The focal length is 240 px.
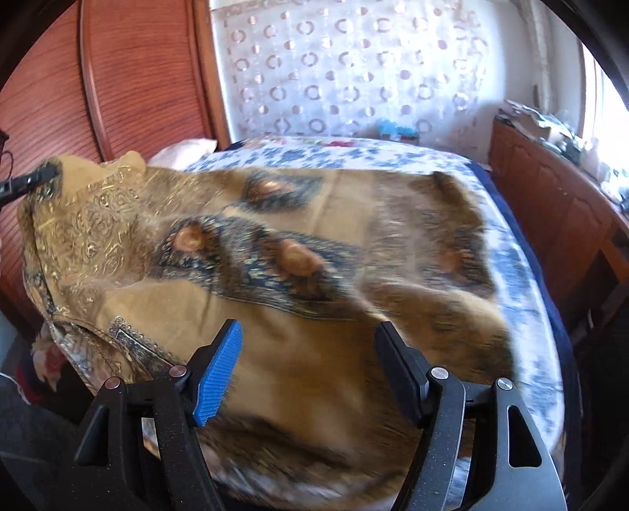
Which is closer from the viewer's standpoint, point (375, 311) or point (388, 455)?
point (388, 455)

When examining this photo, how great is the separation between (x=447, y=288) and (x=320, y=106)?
210.4cm

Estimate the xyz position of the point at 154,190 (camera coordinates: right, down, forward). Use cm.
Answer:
(-26.6, -12.3, 34.8)

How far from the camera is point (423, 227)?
20.7cm

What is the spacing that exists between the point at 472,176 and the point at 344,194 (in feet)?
0.802

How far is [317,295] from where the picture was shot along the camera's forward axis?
0.501ft

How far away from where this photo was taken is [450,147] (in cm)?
163.3

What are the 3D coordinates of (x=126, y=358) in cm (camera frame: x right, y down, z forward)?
(-12.3, 6.6, 12.0)

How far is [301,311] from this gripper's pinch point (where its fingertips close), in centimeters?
2.2

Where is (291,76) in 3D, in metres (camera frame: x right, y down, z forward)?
(-0.135, -1.574, 1.632)

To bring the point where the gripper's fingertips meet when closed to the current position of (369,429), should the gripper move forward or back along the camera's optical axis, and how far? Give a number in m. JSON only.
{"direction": "back", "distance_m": 0.033}

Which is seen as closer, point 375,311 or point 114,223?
point 375,311

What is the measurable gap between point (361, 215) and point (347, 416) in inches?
6.90

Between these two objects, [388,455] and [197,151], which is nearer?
[388,455]

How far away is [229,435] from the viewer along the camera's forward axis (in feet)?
0.327

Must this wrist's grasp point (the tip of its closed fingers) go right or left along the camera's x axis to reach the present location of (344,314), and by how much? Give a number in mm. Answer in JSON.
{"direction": "right", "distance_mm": 21}

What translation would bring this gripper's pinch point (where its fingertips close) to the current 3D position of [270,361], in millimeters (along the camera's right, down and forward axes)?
(-23, 22, 2)

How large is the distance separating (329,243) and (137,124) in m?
1.104

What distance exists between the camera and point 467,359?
0.093 m

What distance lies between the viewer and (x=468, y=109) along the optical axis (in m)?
1.347

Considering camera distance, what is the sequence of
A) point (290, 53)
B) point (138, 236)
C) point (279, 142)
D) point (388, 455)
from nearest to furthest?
1. point (388, 455)
2. point (138, 236)
3. point (279, 142)
4. point (290, 53)

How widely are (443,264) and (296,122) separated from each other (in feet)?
7.115

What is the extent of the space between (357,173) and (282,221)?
141 millimetres

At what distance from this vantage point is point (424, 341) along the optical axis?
116 millimetres

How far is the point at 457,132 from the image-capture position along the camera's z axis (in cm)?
152.4

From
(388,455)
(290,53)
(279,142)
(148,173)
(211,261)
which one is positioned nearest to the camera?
(388,455)

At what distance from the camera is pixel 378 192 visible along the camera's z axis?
0.256 meters
